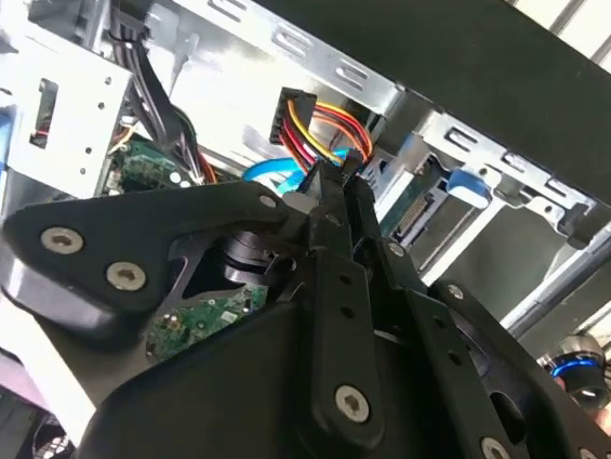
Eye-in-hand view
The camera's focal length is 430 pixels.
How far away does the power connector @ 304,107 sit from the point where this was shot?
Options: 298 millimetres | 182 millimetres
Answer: 182 millimetres
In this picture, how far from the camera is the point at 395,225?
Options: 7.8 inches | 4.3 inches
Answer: 7.8 inches
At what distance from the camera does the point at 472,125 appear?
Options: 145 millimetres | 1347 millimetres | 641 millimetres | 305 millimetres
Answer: 145 millimetres
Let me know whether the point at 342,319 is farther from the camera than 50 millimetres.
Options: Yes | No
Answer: Yes
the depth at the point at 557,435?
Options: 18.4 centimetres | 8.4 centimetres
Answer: 8.4 centimetres
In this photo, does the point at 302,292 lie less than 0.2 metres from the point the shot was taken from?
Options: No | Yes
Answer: Yes
